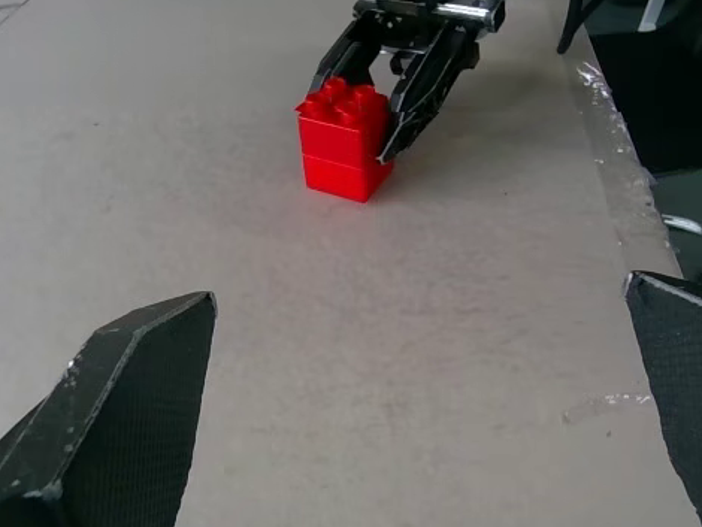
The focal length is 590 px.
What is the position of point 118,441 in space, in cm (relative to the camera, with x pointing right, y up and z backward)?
(-2.7, -2.0, -6.8)

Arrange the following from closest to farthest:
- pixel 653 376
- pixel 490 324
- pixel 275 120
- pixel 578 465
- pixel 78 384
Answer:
1. pixel 78 384
2. pixel 653 376
3. pixel 578 465
4. pixel 490 324
5. pixel 275 120

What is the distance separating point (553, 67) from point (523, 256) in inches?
6.32

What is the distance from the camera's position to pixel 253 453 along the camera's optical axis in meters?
0.186

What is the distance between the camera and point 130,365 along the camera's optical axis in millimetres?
72

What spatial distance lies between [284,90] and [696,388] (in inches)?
11.71

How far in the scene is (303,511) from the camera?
0.173m

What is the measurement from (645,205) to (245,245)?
17.9 cm

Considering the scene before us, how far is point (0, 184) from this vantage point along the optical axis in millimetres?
286

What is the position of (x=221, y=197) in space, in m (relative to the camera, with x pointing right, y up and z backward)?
(-0.060, 0.030, -0.276)

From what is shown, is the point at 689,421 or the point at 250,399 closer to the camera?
the point at 689,421

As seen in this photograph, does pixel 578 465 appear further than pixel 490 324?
No

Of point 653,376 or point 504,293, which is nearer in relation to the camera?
point 653,376

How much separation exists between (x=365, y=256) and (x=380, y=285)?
0.018m

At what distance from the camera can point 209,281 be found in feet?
0.784

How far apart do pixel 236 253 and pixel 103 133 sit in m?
0.122

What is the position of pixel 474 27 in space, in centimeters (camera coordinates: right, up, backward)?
(5.8, 11.2, -27.8)

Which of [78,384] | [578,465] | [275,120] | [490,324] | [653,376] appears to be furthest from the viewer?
[275,120]

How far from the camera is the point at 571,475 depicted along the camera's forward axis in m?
0.177

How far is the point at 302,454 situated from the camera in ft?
0.609

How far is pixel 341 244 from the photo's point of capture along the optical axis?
252mm

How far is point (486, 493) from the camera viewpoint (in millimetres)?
174

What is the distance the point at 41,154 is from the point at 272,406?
0.197m
